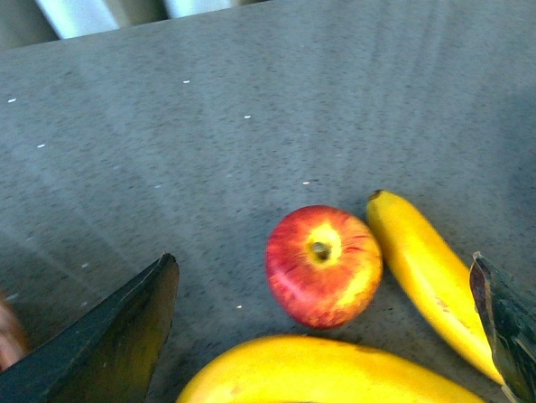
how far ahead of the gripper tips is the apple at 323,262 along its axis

3.0 inches

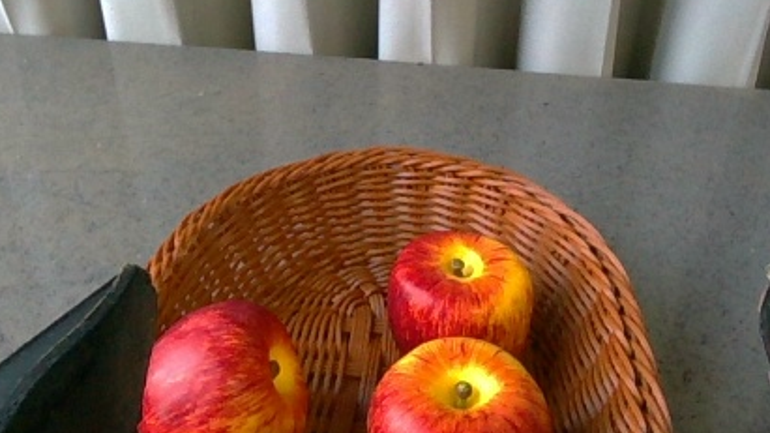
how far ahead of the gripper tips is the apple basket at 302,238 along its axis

10.6 inches

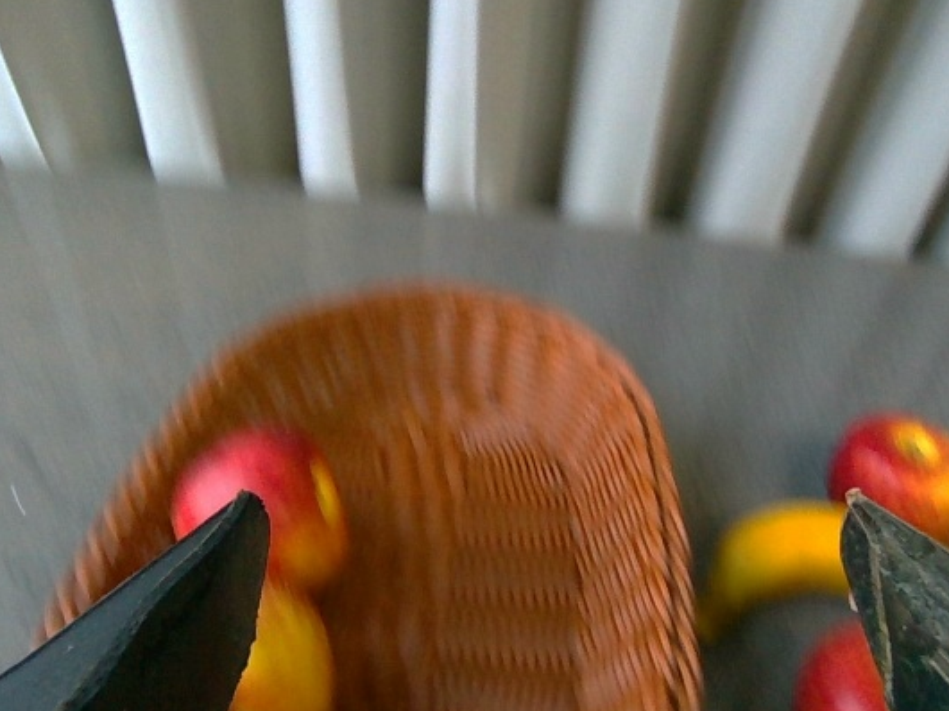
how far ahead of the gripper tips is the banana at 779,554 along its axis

5.9 inches

